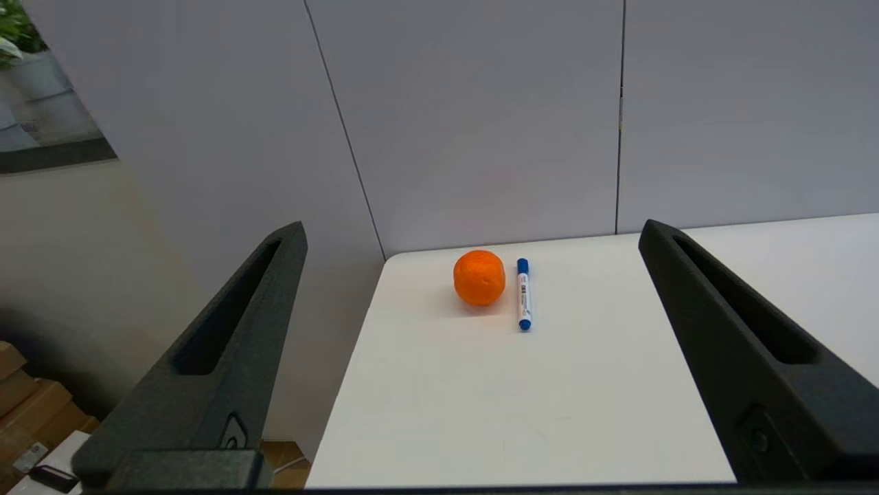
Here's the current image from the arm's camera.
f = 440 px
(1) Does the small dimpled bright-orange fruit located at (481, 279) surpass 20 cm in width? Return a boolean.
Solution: False
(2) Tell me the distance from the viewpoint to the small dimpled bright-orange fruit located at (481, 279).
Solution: About 60.5 cm from the camera.
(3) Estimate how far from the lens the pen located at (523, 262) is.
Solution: The camera is 68.7 cm from the pen located at (523, 262).
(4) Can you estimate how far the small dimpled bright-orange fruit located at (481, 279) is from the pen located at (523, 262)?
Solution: About 11.2 cm apart.
